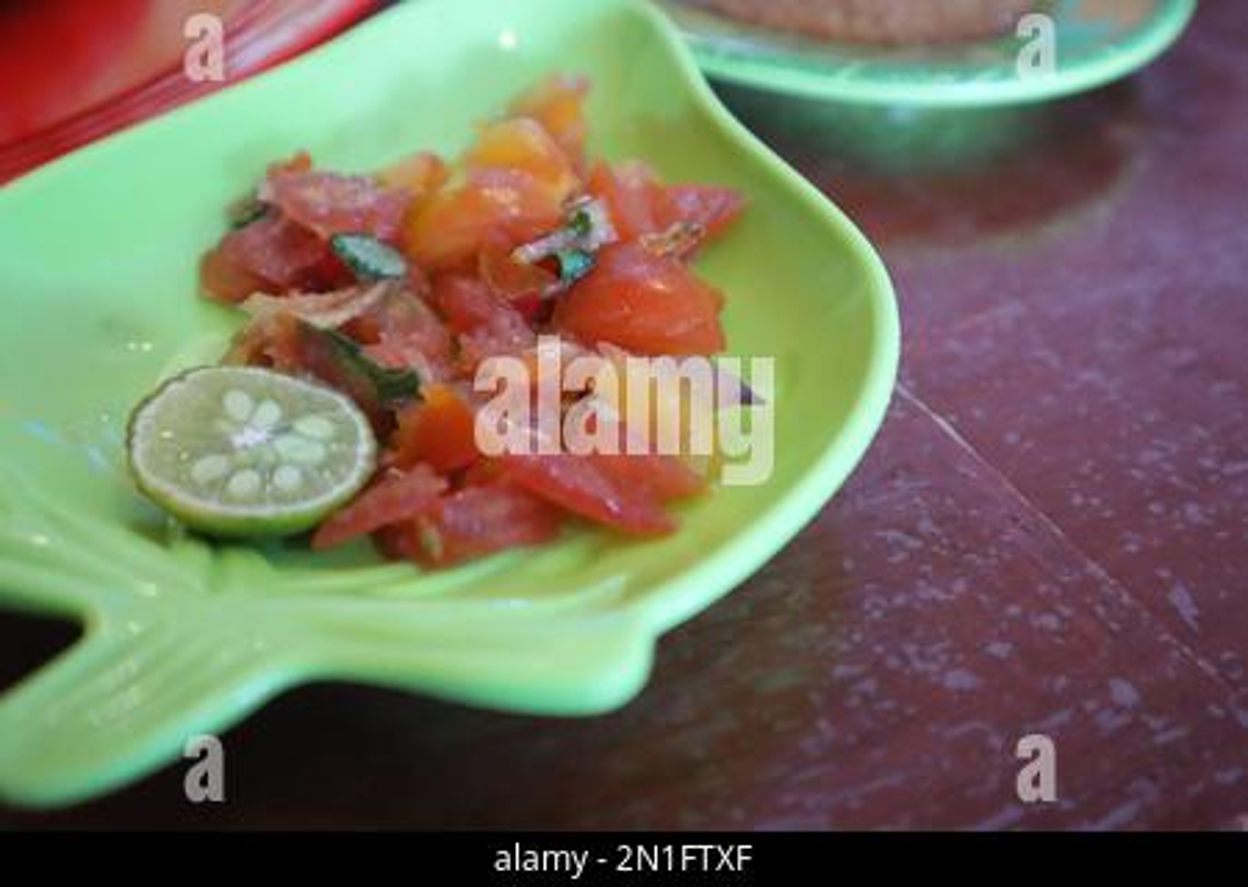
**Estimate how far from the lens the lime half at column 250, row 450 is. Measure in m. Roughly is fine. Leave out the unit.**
0.32

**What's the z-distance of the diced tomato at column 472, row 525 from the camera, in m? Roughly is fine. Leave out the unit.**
0.31

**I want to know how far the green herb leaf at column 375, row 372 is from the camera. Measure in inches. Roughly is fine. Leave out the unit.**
13

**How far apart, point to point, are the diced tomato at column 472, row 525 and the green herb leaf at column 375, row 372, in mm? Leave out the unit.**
35

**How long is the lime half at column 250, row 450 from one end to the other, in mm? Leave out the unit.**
38

